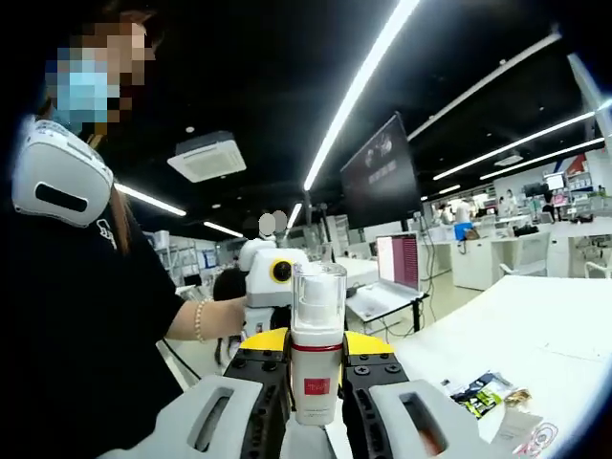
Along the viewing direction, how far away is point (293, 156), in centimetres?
331.0
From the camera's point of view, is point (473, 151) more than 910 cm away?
No.
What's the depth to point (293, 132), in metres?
2.611
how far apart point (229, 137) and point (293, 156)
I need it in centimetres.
140.8
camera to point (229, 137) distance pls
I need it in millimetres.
2077
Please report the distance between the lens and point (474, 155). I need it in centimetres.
388.0
